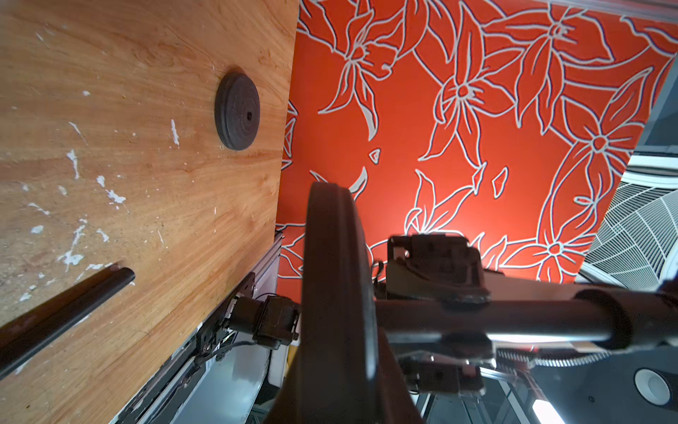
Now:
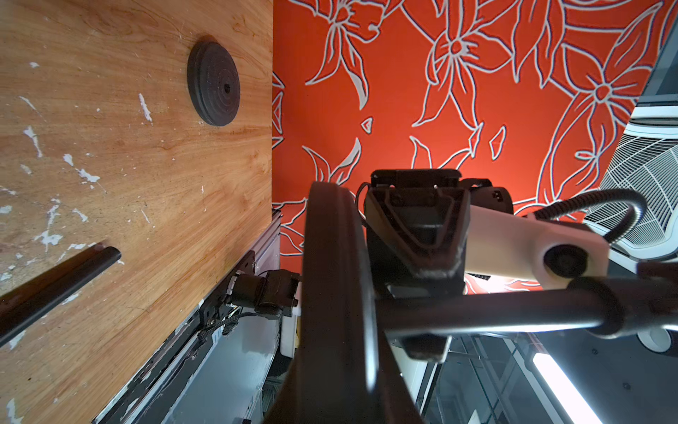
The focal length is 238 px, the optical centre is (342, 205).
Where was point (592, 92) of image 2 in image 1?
[590, 142]
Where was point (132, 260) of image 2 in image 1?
[142, 281]
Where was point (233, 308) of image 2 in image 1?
[229, 333]
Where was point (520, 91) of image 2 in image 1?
[522, 136]
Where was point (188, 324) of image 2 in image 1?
[184, 348]
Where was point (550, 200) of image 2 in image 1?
[550, 242]
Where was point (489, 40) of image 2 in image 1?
[494, 88]
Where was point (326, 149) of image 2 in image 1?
[333, 176]
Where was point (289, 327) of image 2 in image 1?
[280, 354]
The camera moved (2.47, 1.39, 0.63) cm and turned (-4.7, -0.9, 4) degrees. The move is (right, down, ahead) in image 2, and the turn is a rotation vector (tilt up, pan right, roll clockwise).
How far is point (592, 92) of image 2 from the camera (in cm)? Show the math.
Match in image 1: (590, 142)
Lens distortion: small, but non-square pixels can throw off triangulation
Depth ≈ 60.9 cm
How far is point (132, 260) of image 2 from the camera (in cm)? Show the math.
Match in image 1: (142, 281)
Lens distortion: small
Without the rotation = (142, 281) rotated by (4.7, 0.9, -4) degrees = (158, 272)
Parallax in x = 158 − 132 = 26 px
Pixels from centre = 158 − 342 = -184 px
Depth = (focal length × move right − pixels from centre × move ahead) / parallax = (238 × 2.47 − (-184) × 0.63) / 26 = (587.86 − (-115.92)) / 26 = 703.78 / 26 = 27.1 cm
